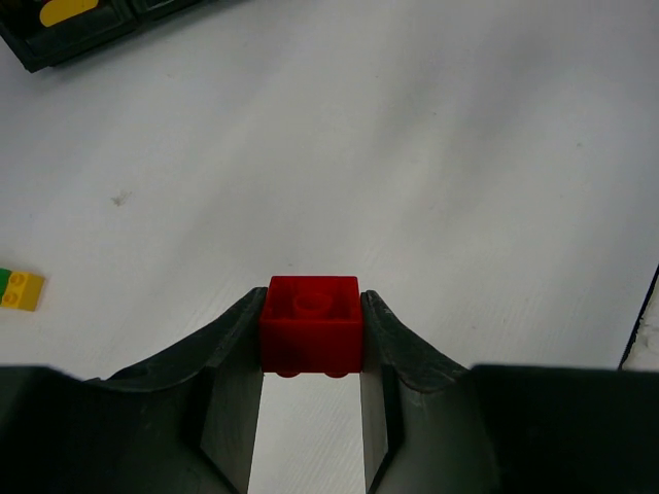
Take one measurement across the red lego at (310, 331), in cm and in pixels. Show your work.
Real size ≈ 3.3 cm
Edge pixels: (310, 371), (312, 275)
Apparent size = √((312 − 310)² + (371 − 275)²) = 96 px
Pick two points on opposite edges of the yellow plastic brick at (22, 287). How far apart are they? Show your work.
Real size ≈ 3.0 cm
Edge pixels: (17, 308), (27, 273)
Apparent size = √((27 − 17)² + (308 − 273)²) = 36 px
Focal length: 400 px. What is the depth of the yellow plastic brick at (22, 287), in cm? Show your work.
Depth = focal length × real size ÷ apparent size = 400 × 3.0 ÷ 36 = 33.3 cm
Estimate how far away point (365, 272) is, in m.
0.34
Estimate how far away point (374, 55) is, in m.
0.40
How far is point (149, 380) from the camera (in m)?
0.07
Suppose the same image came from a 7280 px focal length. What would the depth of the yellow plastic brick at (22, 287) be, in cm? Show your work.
Depth = focal length × real size ÷ apparent size = 7280 × 3.0 ÷ 36 = 606.7 cm
